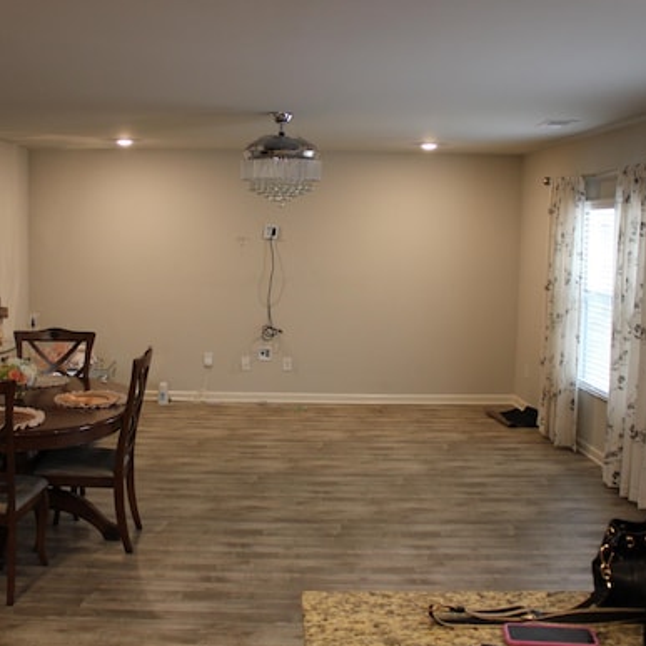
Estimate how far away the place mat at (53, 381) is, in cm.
465.8
